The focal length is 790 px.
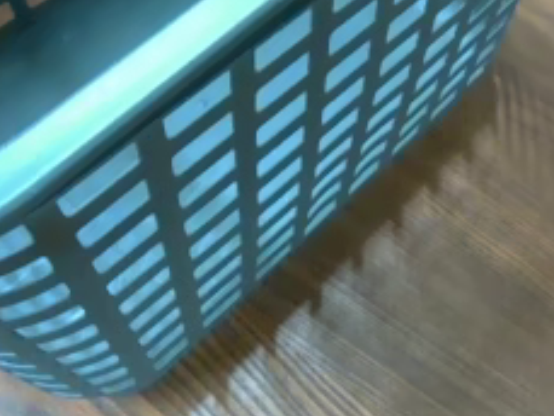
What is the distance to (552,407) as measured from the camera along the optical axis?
1.386 ft

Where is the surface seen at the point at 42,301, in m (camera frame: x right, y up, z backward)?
(-0.073, -0.030, -0.268)

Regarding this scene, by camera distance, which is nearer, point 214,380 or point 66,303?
point 66,303

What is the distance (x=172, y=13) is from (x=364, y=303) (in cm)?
23.9

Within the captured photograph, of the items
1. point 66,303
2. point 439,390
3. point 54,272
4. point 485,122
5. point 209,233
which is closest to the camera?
point 54,272

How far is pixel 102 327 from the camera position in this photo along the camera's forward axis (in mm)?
311

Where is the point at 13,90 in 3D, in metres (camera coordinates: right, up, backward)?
(-0.158, 0.072, -0.521)

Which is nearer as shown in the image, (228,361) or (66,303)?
(66,303)

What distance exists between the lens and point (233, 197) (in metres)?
0.311

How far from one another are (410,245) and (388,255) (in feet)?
0.051

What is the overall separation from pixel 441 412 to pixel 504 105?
0.735 ft

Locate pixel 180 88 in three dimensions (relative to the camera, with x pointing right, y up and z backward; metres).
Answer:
(-0.022, 0.028, -0.196)

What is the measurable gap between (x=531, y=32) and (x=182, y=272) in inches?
14.16

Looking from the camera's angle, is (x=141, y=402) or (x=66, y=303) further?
(x=141, y=402)

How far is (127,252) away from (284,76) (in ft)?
0.260

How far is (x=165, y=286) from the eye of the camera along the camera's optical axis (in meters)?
0.327

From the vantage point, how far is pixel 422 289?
1.519 ft

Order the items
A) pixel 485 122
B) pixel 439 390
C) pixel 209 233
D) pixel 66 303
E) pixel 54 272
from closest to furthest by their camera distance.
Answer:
pixel 54 272 → pixel 66 303 → pixel 209 233 → pixel 439 390 → pixel 485 122

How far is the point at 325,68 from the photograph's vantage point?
0.290 m

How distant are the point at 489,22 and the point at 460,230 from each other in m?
0.133

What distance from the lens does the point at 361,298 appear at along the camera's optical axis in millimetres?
462

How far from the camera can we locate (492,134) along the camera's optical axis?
20.40 inches

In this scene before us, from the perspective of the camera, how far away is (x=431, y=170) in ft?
1.657
